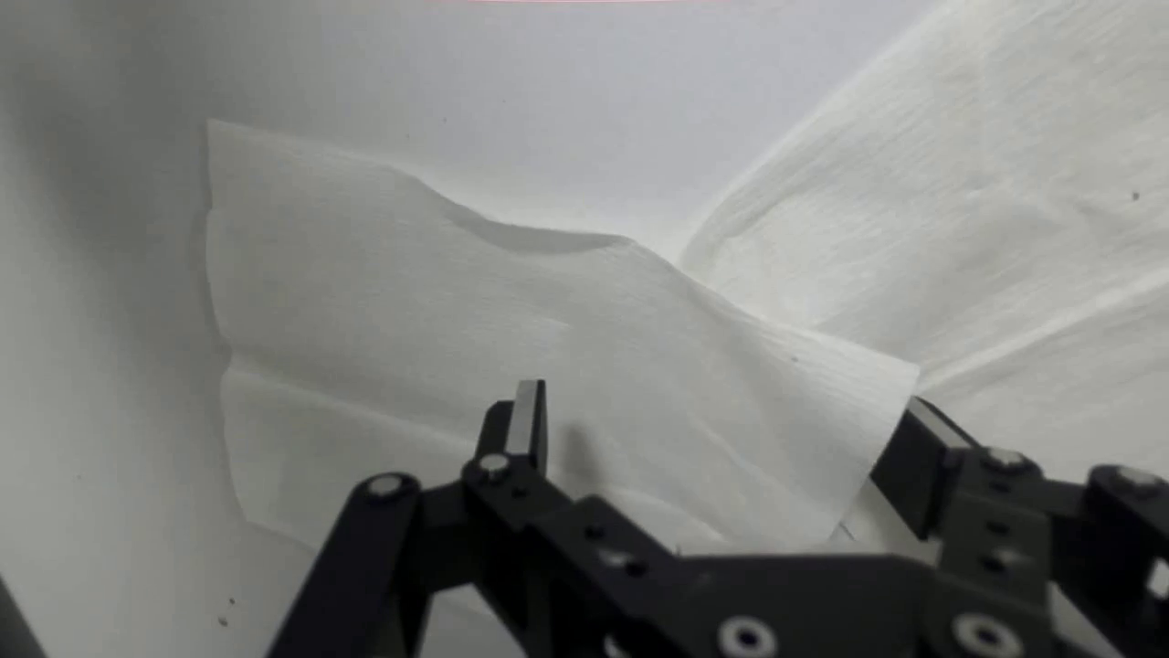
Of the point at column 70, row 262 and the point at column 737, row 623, the point at column 70, row 262 is lower.
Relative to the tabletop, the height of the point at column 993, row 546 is 75 mm.
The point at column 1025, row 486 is 47 mm above the tabletop.
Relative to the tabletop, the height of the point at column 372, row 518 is 85 mm.
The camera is 154 mm above the tabletop.
